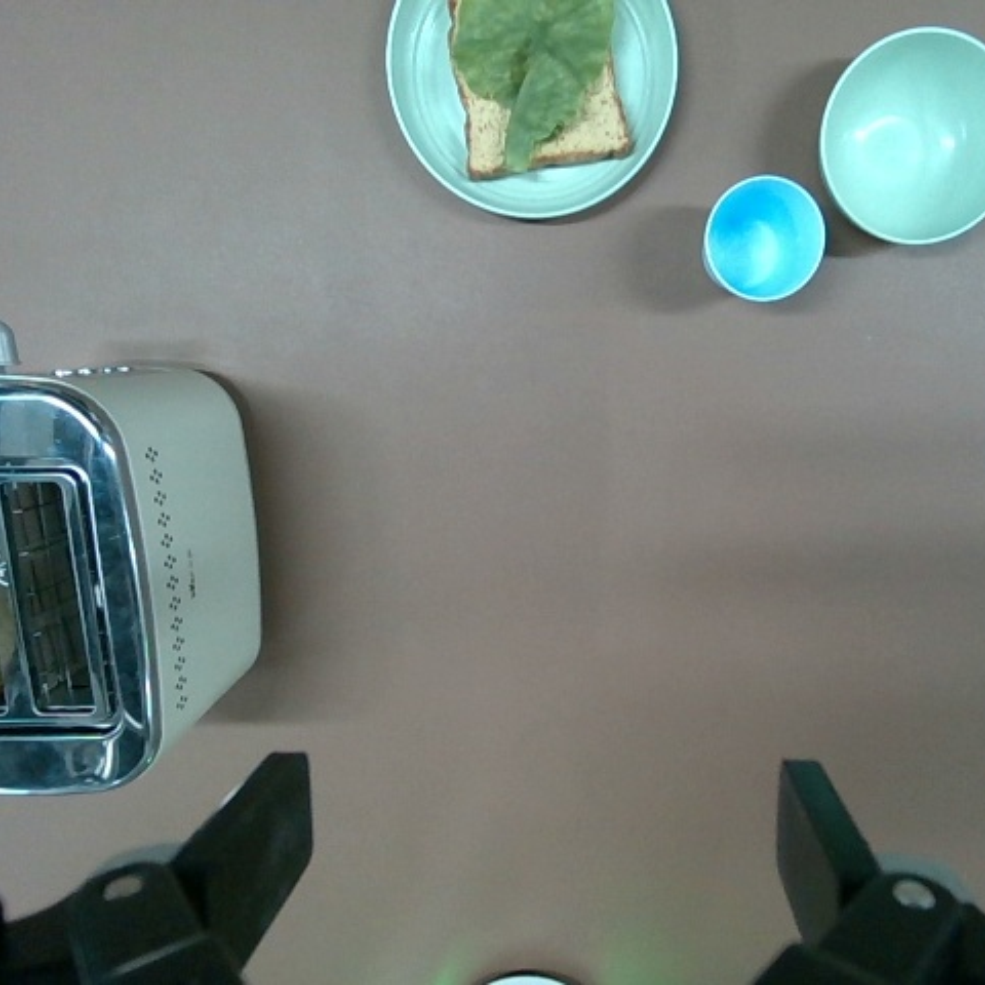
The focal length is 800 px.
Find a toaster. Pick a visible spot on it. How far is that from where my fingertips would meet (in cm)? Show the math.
Where the fingertips would meet: pixel (545, 802), depth ≈ 16.4 cm
Toaster: pixel (99, 477), depth ≈ 44.5 cm
Ahead = object depth - fingertip depth = 44.5 - 16.4 = 28.1 cm
Right of the fingertips ≈ -27.0 cm
Down from the fingertips ≈ -7.6 cm
Total distance = sqrt(ahead^2 + right^2 + down^2) = sqrt(28.1^2 + (-27.0)^2 + (-7.6)^2) = 39.7 cm
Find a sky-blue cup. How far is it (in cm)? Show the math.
Position in the image: (764, 237)
Opposite edges: (704, 238), (823, 238)
Span in the image = 823 - 704 = 119 px
Real span ≈ 8.3 cm
Depth = focal length * real span / span in the image = 800 * 8.3 / 119 = 55.8 cm
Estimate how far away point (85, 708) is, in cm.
48.1
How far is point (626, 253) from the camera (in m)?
0.588
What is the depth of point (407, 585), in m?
0.637
